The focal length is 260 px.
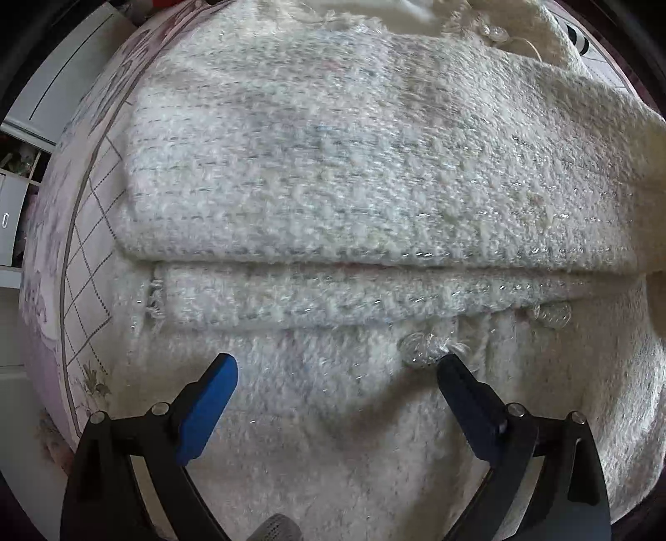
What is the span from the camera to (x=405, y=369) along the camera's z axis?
0.108m

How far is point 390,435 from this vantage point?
0.100 m

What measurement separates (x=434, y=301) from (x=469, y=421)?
0.054 metres

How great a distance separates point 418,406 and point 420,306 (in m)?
0.048

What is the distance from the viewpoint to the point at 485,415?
0.062 metres

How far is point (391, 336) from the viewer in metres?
0.112

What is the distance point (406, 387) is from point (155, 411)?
0.105 meters

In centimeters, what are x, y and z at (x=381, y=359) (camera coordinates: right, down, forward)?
(2.1, 3.5, 10.9)

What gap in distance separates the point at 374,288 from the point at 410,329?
0.028m

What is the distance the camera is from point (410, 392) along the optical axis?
10.6cm

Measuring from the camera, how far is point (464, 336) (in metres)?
0.112

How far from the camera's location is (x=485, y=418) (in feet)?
0.199

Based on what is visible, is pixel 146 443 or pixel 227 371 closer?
pixel 146 443

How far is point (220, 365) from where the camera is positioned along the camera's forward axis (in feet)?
0.313

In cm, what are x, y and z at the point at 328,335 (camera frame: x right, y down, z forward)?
(-0.2, 2.5, 11.3)

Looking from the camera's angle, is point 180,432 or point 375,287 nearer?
point 180,432

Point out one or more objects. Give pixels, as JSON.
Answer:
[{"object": "clear button", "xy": [421, 348]}, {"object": "fuzzy white garment", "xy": [366, 200]}]
